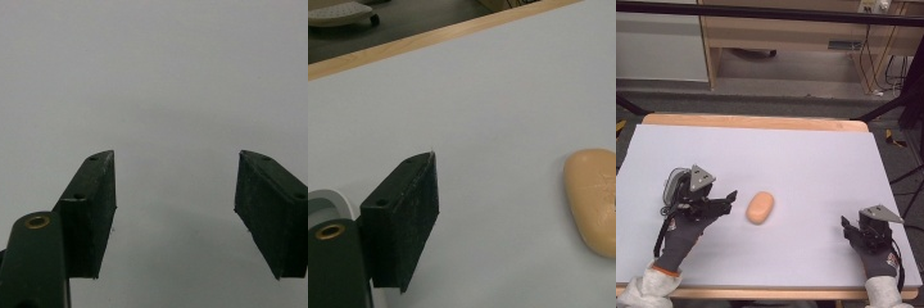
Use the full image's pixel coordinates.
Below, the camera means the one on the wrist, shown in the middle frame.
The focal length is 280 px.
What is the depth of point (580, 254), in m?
0.199
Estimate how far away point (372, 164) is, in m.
0.254
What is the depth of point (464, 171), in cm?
24.8
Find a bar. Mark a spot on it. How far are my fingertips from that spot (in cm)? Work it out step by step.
Where the fingertips would meet: pixel (523, 172), depth ≈ 11.4 cm
Bar: pixel (600, 203), depth ≈ 19.9 cm
Ahead = object depth − fingertip depth = 19.9 − 11.4 = 8.5 cm
Right of the fingertips ≈ 6.2 cm
Down from the fingertips ≈ 2.8 cm
Distance = √(ahead² + right² + down²) = √(8.5² + 6.2² + 2.8²) = 10.9 cm
